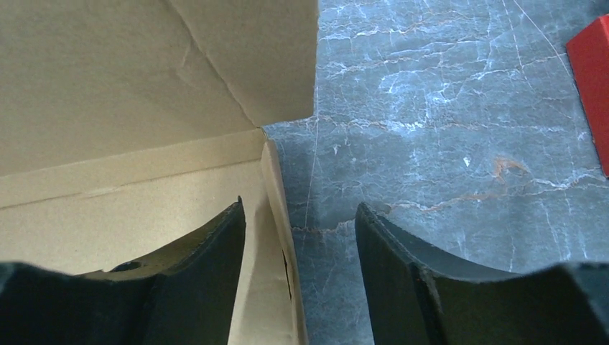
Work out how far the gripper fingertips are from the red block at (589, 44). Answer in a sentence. The distance separating the red block at (589, 44) from the fingertips is 177 millimetres.
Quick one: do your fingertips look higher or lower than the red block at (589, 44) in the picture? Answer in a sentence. In the picture, the fingertips appear lower than the red block at (589, 44).
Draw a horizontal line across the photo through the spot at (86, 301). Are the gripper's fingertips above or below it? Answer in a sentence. In the photo, the gripper's fingertips are above the spot at (86, 301).
